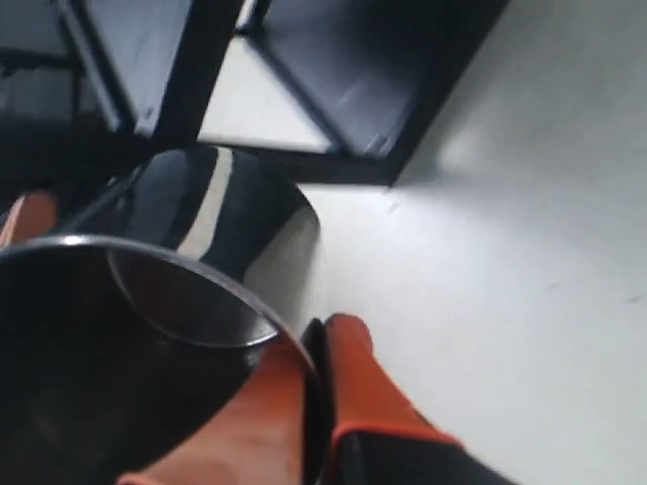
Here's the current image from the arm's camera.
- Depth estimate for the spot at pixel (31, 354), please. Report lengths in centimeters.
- Roughly 12.3 cm.
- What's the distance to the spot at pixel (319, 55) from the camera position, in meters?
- Roughly 0.421 m.
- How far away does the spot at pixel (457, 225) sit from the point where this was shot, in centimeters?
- Roughly 33.1 cm.
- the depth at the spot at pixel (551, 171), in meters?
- Roughly 0.280 m.
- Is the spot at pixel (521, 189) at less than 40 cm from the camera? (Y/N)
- Y.
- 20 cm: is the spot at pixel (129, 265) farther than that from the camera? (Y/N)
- N.
